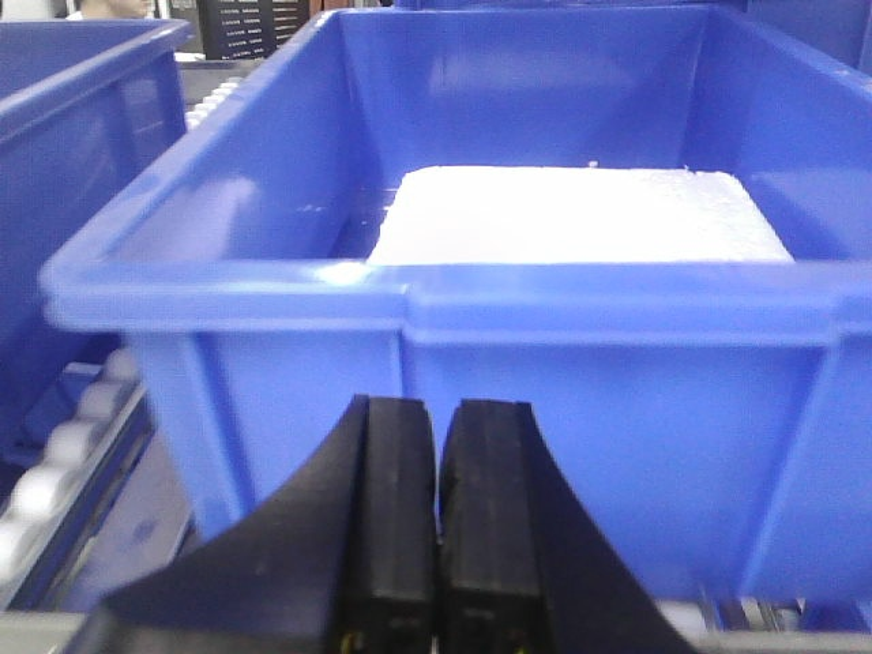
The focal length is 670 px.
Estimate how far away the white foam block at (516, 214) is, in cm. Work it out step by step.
Actual span ≈ 23.9 cm
Endpoints: (385, 216), (759, 212)
Apparent span = √((759 − 385)² + (216 − 212)²) = 374 px
Distance = focal length × actual span ÷ apparent span = 670 × 23.9 ÷ 374 = 42.8 cm
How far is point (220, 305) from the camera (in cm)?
20.0
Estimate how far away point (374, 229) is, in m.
0.599
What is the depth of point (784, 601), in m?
0.279
